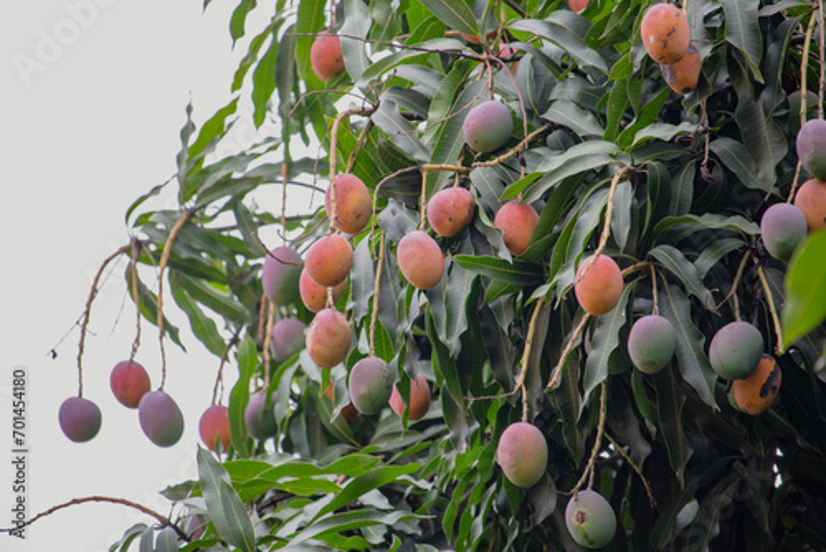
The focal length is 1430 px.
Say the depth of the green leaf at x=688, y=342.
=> Approximately 86.9 inches.
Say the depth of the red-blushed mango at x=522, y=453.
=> Approximately 86.3 inches.
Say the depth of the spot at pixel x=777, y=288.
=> Approximately 86.3 inches.
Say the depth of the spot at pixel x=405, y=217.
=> Approximately 94.5 inches.
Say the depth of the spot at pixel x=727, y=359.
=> Approximately 82.3 inches.
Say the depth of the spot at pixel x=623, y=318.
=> Approximately 87.3 inches.
